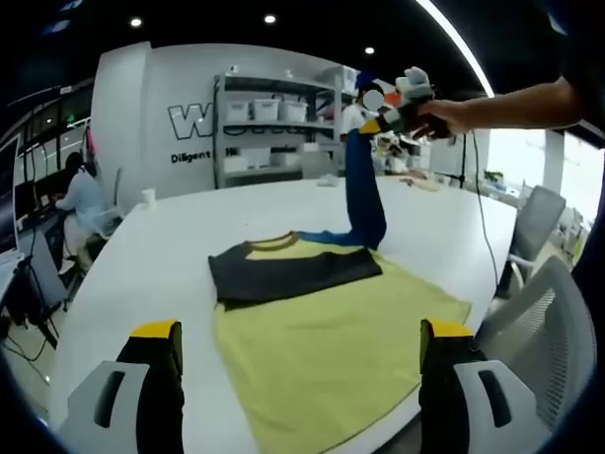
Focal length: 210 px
What's the distance to the spot at pixel (286, 63) from the camera position? Answer in cm. Spell it out.
two hundred forty-six centimetres
Would you say the spot at pixel (409, 190) or the spot at pixel (404, 392) is farther from the camera?
the spot at pixel (409, 190)
Depth estimate for the spot at pixel (390, 166), please. Answer in cm. Spell it out.
two hundred sixteen centimetres
Guess how far the spot at pixel (283, 84) is from the lens. Answer in cm. Spell it out.
two hundred nineteen centimetres
Depth estimate for the spot at pixel (270, 107), please. Answer in cm. Spell it out.
two hundred two centimetres
